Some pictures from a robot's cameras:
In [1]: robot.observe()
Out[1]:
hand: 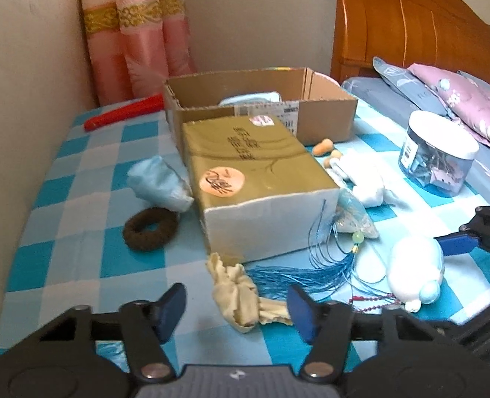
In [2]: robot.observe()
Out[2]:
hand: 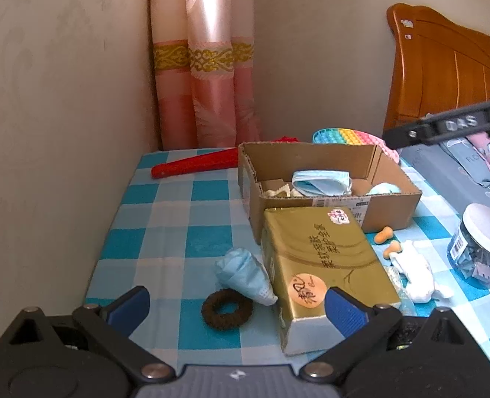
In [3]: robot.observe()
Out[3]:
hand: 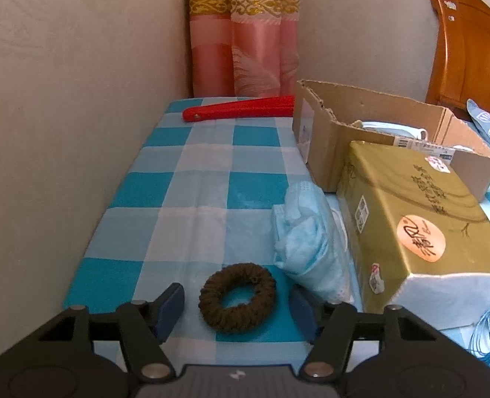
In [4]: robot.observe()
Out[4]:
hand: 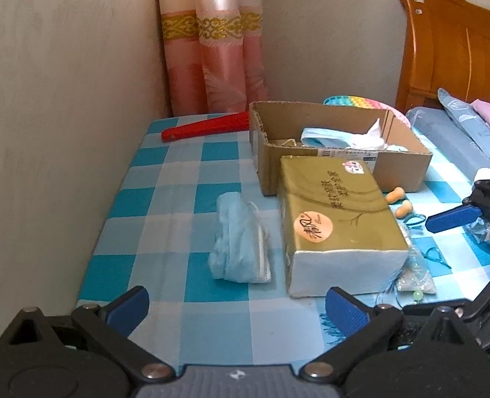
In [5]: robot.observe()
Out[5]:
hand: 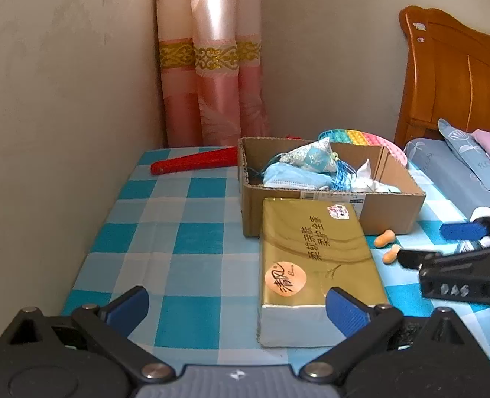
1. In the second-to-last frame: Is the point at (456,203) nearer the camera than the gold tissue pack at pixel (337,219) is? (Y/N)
N
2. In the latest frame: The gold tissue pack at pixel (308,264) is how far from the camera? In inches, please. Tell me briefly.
It's about 7.9 inches away.
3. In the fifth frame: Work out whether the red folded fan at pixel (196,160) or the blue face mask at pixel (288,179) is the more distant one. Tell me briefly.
The more distant is the red folded fan.
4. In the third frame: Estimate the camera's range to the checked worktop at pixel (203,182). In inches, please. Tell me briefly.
The camera is 10.1 inches from the checked worktop at pixel (203,182).
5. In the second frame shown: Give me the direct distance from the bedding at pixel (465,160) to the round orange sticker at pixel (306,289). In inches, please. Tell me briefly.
Just about 40.7 inches.
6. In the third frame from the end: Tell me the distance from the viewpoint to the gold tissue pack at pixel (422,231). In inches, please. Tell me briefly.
Roughly 4.8 inches from the viewpoint.
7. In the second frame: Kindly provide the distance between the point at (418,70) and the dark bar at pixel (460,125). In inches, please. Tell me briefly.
approx 43.5 inches
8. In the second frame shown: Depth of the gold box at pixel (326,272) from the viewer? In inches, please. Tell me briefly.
Roughly 8.3 inches from the viewpoint.
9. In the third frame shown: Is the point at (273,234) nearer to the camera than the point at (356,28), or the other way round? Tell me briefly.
The point at (273,234) is closer to the camera.
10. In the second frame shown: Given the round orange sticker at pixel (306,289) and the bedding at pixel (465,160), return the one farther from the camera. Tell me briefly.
The bedding sits farther back.
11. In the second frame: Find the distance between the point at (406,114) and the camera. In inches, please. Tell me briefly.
Approximately 40.1 inches.
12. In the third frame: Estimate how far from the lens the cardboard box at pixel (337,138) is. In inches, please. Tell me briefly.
The cardboard box at pixel (337,138) sits about 8.2 inches away.
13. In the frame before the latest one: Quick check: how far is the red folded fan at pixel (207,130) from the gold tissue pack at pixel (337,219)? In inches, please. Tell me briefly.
About 12.3 inches, straight-line.
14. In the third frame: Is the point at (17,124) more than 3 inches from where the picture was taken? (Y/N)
Y
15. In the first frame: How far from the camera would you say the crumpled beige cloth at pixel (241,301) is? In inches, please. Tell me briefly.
The crumpled beige cloth at pixel (241,301) sits about 6.2 inches away.
